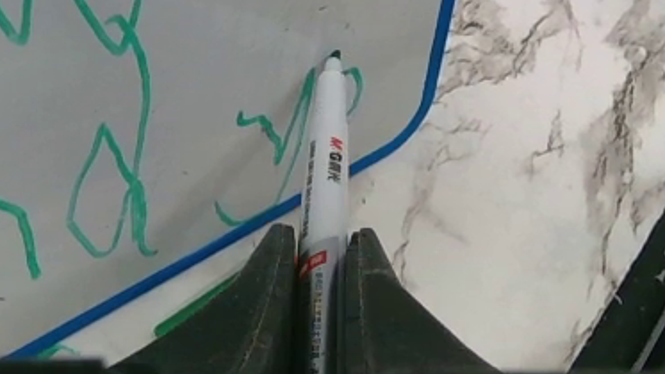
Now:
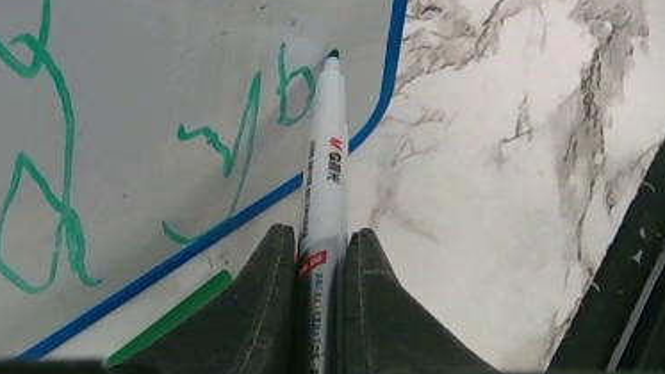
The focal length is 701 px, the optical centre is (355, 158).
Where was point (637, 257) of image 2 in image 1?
[660, 276]
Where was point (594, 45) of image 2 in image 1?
[628, 69]
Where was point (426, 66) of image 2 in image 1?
[466, 79]
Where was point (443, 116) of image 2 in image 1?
[478, 126]
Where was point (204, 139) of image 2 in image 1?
[259, 127]
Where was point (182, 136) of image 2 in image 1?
[241, 122]
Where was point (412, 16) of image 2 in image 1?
[455, 31]
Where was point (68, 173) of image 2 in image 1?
[139, 147]
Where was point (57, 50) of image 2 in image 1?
[143, 33]
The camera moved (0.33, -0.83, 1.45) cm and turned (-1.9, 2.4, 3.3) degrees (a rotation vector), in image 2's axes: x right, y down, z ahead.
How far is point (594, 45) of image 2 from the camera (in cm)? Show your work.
In image 1: (628, 69)
Lens distortion: small
Without the rotation = (628, 69) rotated by (1.9, -2.4, -3.3) degrees = (590, 32)
Shift in y = 32 - 45 = -13 px
Pixels from centre = 32 - 158 = -126 px
Depth = (focal length * move down - pixels from centre * move ahead) / shift = (701 * (-0.83) - (-126) * 1.45) / (-13) = (-581.83 - (-182.7)) / (-13) = -399.13 / (-13) = 30.7 cm
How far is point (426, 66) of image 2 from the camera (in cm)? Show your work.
In image 1: (466, 79)
Lens distortion: small
Without the rotation = (466, 79) rotated by (1.9, -2.4, -3.3) degrees = (431, 50)
Shift in y = 50 - 66 = -16 px
Pixels from centre = 50 - 158 = -108 px
Depth = (focal length * move down - pixels from centre * move ahead) / shift = (701 * (-0.83) - (-108) * 1.45) / (-16) = (-581.83 - (-156.6)) / (-16) = -425.23 / (-16) = 26.6 cm
